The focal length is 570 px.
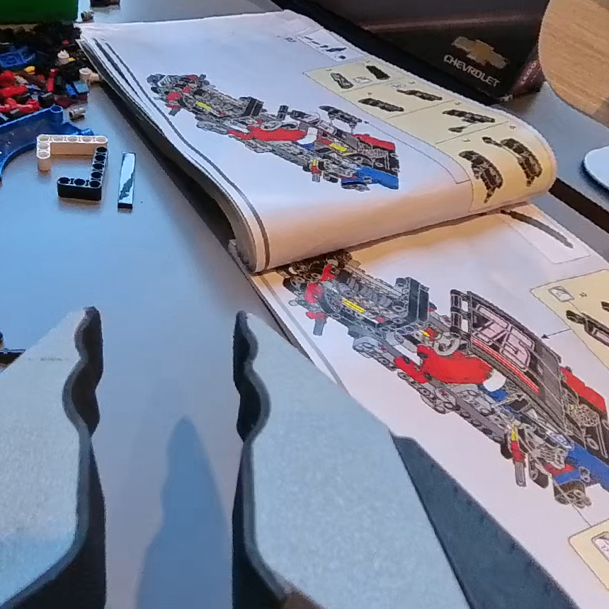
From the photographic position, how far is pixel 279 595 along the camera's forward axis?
6.6 cm

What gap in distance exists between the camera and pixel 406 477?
89 millimetres

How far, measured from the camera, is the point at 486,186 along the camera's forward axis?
13.45 inches

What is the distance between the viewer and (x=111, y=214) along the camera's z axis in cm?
29.1

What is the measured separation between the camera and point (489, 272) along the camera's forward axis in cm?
32.5

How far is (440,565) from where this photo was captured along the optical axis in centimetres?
7.5

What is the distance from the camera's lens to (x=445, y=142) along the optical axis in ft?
1.163

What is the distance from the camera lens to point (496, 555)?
7.9 centimetres

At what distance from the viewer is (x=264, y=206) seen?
278 millimetres
